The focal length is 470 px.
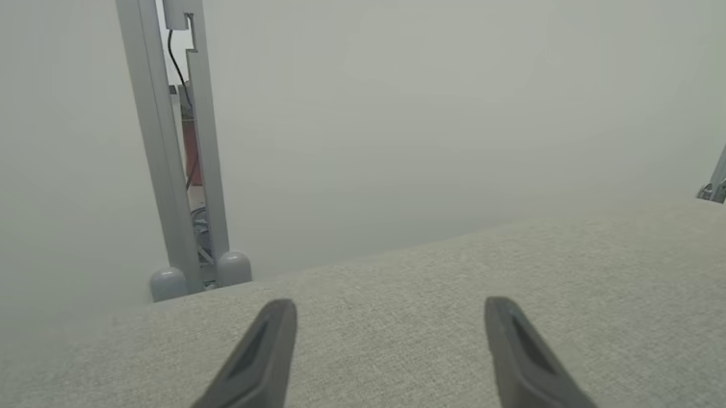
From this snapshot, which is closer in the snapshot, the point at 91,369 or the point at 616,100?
the point at 91,369

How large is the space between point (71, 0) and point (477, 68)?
448mm

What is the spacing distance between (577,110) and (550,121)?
0.176 feet

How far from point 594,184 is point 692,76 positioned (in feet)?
0.819

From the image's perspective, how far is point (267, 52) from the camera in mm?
541

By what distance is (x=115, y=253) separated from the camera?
0.540 metres

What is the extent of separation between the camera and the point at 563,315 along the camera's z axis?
0.877 feet

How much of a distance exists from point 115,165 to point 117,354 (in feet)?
1.032

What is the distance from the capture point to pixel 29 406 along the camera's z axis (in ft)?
0.680

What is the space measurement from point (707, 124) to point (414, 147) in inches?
25.30

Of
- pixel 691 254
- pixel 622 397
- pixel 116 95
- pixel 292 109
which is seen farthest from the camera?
pixel 292 109

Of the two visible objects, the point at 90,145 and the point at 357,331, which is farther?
the point at 90,145

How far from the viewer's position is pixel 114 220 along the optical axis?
0.527 meters

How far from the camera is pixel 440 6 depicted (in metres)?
0.596

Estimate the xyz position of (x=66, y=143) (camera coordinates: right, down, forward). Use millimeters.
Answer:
(-283, -56, 484)

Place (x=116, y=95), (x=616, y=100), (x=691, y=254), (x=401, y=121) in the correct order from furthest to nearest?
1. (x=616, y=100)
2. (x=401, y=121)
3. (x=116, y=95)
4. (x=691, y=254)

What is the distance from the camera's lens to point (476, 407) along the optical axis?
197 millimetres

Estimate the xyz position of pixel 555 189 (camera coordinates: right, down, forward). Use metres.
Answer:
(0.325, -0.025, 0.792)

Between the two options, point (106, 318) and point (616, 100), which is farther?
point (616, 100)

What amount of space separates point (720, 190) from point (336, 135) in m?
0.897

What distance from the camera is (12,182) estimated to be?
1.554 feet

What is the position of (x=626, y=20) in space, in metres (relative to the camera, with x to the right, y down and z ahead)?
(0.391, -0.272, 0.715)

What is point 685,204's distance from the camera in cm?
48.6
